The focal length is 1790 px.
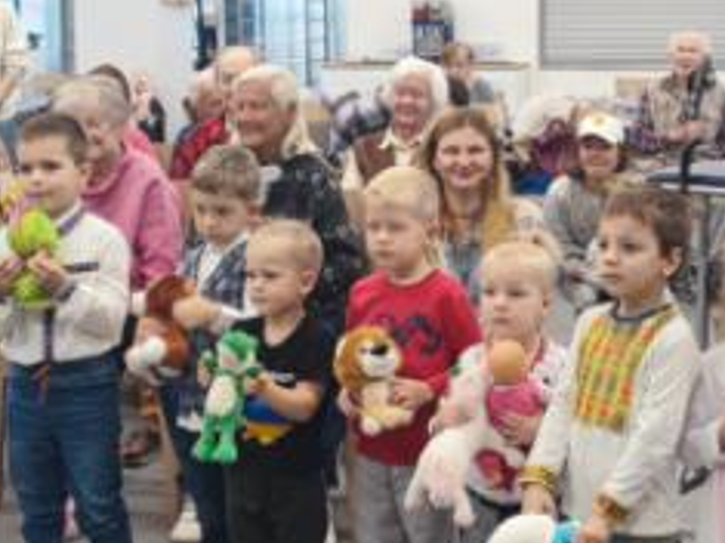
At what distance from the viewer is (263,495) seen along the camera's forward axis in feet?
11.6

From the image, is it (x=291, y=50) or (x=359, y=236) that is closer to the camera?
(x=359, y=236)

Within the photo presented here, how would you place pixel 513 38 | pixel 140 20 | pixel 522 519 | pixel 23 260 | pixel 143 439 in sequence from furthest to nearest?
pixel 513 38
pixel 140 20
pixel 143 439
pixel 23 260
pixel 522 519

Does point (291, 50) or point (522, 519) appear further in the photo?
point (291, 50)

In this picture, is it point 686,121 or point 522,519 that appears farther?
point 686,121

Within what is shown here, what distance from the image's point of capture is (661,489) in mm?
2953

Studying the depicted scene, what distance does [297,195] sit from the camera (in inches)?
160

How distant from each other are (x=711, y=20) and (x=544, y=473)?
34.4 feet

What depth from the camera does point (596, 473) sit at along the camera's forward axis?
9.83ft

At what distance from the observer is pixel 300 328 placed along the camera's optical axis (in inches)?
137

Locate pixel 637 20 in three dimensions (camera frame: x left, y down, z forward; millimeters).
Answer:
(-2019, -1849, 13052)

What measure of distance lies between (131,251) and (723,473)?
170cm

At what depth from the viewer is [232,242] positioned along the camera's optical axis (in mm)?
3815

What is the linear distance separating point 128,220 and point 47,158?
0.55 m

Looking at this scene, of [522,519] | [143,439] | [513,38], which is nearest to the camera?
[522,519]

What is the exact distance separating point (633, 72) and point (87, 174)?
925 centimetres

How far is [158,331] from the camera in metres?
3.64

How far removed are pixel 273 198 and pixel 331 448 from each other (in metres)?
0.65

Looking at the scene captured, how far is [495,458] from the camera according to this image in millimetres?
3221

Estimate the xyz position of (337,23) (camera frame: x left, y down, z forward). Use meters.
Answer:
(0.19, -1.95, 14.01)

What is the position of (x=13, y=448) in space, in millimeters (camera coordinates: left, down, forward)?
(739, 376, 3851)

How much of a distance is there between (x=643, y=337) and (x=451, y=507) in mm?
477

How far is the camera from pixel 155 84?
365 inches
